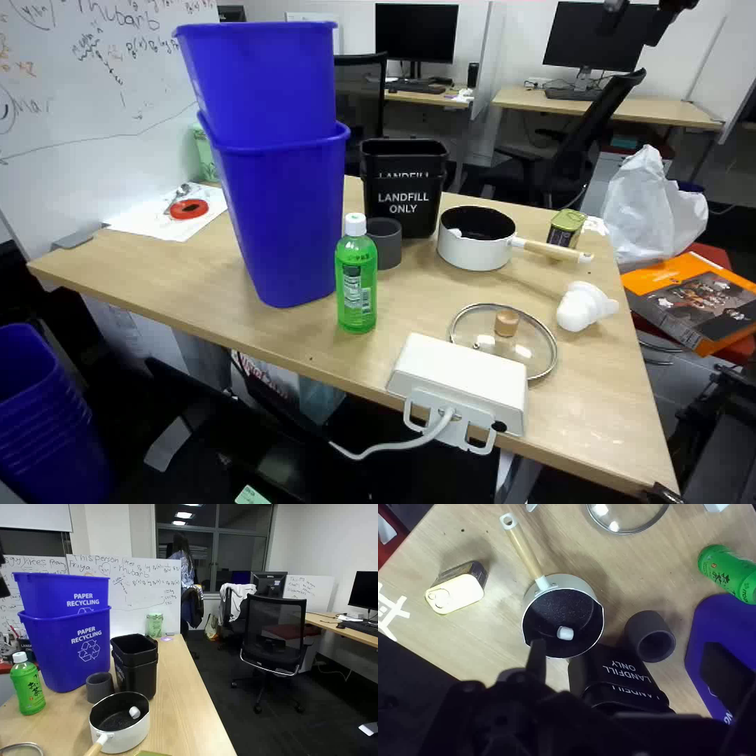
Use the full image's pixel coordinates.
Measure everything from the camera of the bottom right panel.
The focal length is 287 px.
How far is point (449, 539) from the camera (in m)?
0.547
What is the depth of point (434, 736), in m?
0.084
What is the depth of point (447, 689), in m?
1.748
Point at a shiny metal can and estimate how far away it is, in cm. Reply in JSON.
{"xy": [457, 590], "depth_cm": 50.2}
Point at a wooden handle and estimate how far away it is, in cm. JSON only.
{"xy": [524, 551], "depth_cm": 48.5}
